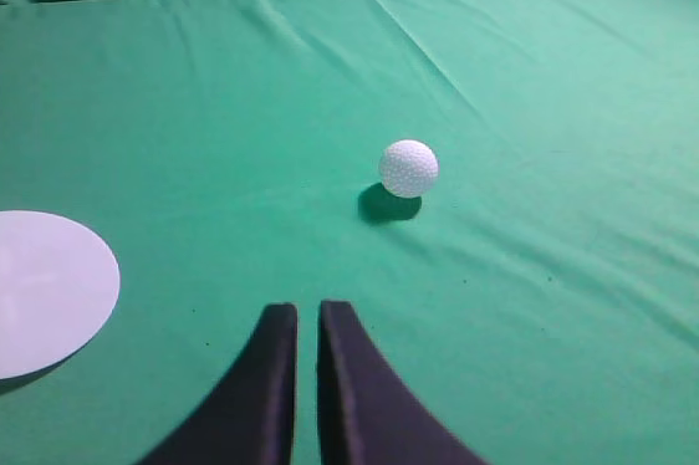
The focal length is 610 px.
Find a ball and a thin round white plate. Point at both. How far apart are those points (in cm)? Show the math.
Ball: at (409, 165), depth ≈ 39.6 cm
Thin round white plate: at (9, 290), depth ≈ 33.8 cm
Difference across the image ≈ 24.1 cm
Depth difference = 39.6 - 33.8 = 5.8 cm
Total distance = √(difference across the image² + depth difference²) = √(24.1² + 5.8²) = 24.8 cm
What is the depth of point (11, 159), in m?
0.44
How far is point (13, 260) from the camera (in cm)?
35.3
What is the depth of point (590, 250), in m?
0.39
